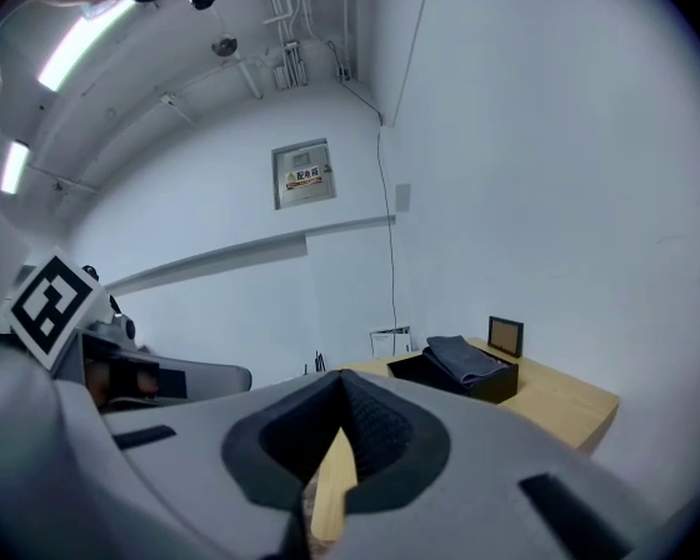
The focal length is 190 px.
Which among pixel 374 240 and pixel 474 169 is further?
pixel 374 240

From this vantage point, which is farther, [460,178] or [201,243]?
[201,243]

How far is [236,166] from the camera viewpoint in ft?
4.200

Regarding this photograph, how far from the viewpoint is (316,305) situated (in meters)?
1.294

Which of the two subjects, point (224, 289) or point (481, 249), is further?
point (224, 289)

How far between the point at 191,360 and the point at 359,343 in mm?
1589

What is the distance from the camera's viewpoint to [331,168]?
1.270 metres

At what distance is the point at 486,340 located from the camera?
2.103 ft

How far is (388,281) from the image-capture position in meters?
1.295

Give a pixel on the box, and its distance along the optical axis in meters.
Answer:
(493, 389), 0.321 meters

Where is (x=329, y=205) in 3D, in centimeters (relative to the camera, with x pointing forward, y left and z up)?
(125.6, 14.1, 51.9)

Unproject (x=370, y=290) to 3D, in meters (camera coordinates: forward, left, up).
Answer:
(1.295, -0.143, -0.073)

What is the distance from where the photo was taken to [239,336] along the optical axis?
4.524ft

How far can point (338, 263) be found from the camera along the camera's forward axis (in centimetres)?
129.7

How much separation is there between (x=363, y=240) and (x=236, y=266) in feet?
3.389

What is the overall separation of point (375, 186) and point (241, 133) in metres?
1.332

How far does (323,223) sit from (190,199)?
4.146 ft

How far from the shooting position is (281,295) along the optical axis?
138.4 centimetres
